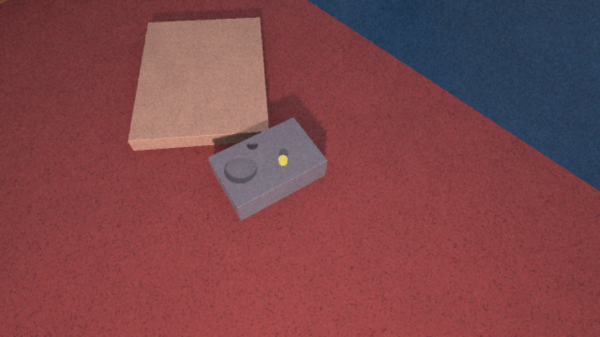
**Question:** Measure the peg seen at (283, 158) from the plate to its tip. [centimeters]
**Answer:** 0.6

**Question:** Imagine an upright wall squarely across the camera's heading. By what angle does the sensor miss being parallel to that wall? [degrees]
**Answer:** 59

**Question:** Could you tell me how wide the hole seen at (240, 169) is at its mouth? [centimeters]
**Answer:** 3.6

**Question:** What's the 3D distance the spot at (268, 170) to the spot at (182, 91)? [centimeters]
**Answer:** 17.2

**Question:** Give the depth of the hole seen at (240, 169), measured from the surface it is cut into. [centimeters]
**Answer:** 0.5

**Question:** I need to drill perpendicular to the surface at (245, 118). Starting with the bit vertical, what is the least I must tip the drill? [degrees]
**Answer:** 0

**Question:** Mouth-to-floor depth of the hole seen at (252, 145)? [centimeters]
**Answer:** 0.7

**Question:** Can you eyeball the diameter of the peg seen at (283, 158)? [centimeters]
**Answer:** 1.0

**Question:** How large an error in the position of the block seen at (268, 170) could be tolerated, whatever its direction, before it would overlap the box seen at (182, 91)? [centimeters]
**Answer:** 0.5

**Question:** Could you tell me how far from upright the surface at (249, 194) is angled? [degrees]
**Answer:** 89

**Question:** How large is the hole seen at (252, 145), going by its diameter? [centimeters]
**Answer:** 1.2

